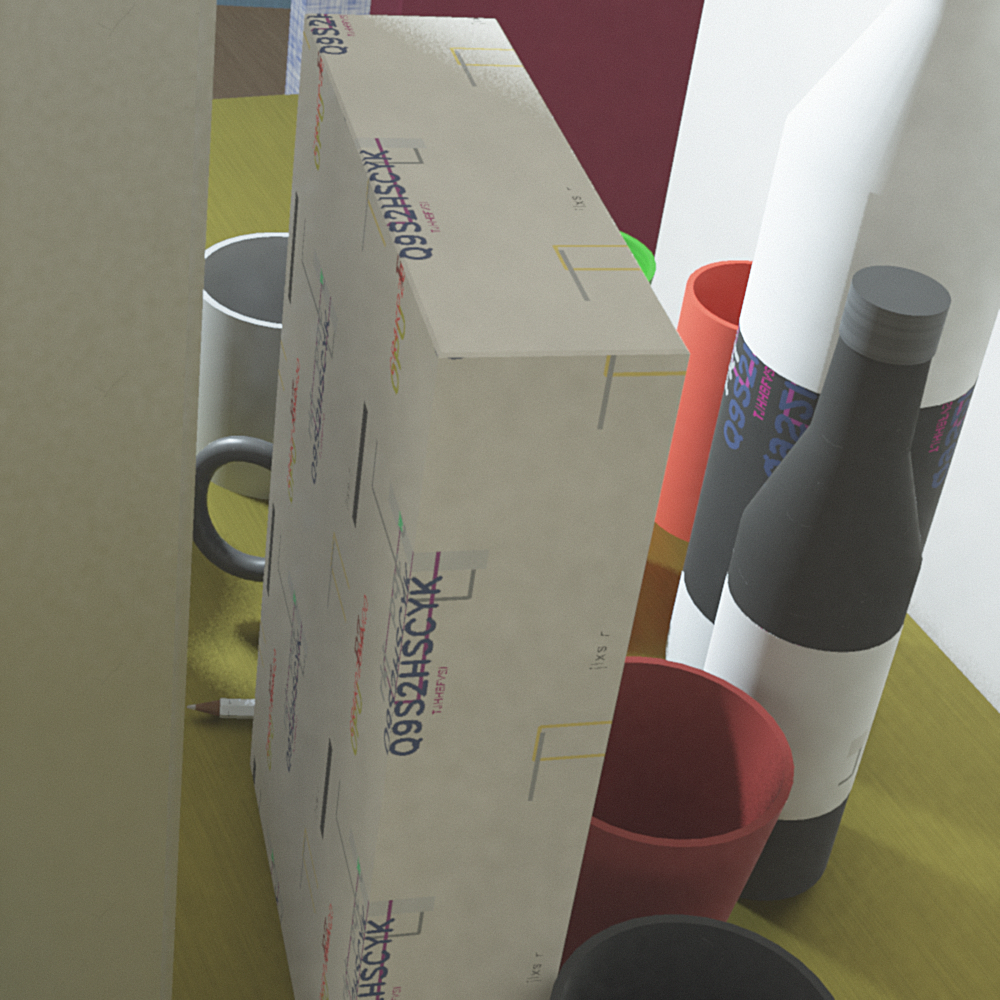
Looking at this photo, what's the depth of the box at x=446, y=516? Measure in centimeters. Tell me briefly.

The range from the camera to the box at x=446, y=516 is 43.1 centimeters.

Looking at this photo, what's the depth of pixel x=626, y=739? Measure in centimeters. Tell me briefly.

The range from the camera to pixel x=626, y=739 is 64.8 centimeters.

Looking at this photo, what's the depth of the bottle at x=833, y=566? Measure in centimeters. Tell me briefly.

The range from the camera to the bottle at x=833, y=566 is 60.8 centimeters.

Looking at this photo, what's the depth of pixel x=645, y=79? Measure in centimeters. Tell me briefly.

The range from the camera to pixel x=645, y=79 is 287.6 centimeters.

Looking at this photo, what's the depth of pixel x=116, y=738? Measure in centimeters. Tell me briefly.

The range from the camera to pixel x=116, y=738 is 46.6 centimeters.

